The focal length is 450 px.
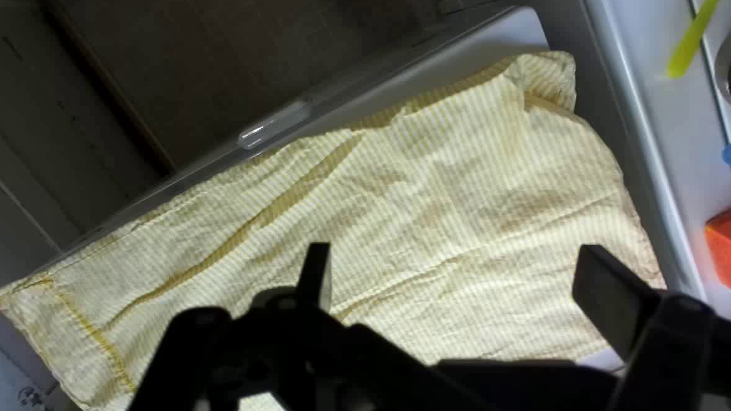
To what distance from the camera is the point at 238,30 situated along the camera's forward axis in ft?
4.51

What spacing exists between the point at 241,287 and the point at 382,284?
0.18 metres

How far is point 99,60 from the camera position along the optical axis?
55.27 inches

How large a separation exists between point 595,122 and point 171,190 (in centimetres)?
56.5

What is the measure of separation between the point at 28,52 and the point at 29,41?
47 mm

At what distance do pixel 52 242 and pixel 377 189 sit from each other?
84.6 cm

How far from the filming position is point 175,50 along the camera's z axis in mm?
1396

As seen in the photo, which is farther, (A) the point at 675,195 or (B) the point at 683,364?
(A) the point at 675,195

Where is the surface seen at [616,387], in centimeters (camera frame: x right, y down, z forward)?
(4.4, 3.2, 7.9)

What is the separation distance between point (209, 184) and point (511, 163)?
1.148ft

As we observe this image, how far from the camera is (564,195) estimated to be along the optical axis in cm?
53.3

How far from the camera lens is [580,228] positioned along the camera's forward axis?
552 millimetres

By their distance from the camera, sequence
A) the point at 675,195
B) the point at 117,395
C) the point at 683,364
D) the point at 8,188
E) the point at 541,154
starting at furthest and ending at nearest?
the point at 8,188 → the point at 117,395 → the point at 675,195 → the point at 541,154 → the point at 683,364

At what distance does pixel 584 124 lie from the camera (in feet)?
1.64

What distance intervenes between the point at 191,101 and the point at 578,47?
1217 mm

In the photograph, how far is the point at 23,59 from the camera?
1.19 meters

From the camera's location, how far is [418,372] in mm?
84

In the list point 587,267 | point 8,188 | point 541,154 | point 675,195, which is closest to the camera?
point 587,267

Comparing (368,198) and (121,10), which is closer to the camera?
(368,198)

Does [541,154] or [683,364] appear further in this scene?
[541,154]

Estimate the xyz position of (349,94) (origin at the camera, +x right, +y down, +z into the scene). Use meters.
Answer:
(-0.020, -0.135, 0.554)

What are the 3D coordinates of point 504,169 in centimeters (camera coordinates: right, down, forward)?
(16.0, -4.1, 52.4)

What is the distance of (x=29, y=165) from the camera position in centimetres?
104.0
